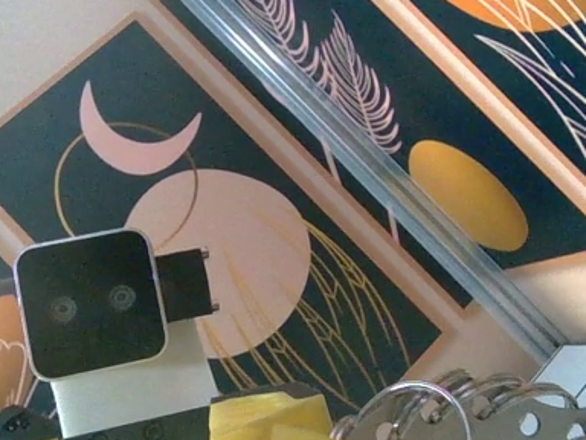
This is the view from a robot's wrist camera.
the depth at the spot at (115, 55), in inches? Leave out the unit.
32.6
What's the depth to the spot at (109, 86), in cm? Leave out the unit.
81.9
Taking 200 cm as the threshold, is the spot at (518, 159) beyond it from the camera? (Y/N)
N.
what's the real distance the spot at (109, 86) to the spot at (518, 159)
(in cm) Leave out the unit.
53.1
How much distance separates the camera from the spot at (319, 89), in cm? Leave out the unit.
83.4
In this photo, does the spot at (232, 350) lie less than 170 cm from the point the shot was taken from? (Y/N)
Y.
